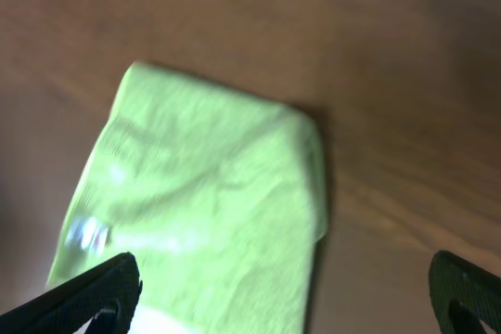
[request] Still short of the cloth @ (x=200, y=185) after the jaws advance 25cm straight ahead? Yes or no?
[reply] No.
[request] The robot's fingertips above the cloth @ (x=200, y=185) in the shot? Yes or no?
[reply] No.
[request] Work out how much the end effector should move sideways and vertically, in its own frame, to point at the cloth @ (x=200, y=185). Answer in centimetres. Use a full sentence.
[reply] In the end effector's frame, pointing the fingers straight at the cloth @ (x=200, y=185) calls for a shift of 6.9cm left and 5.3cm down.
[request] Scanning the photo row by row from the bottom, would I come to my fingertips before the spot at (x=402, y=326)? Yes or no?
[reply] No.
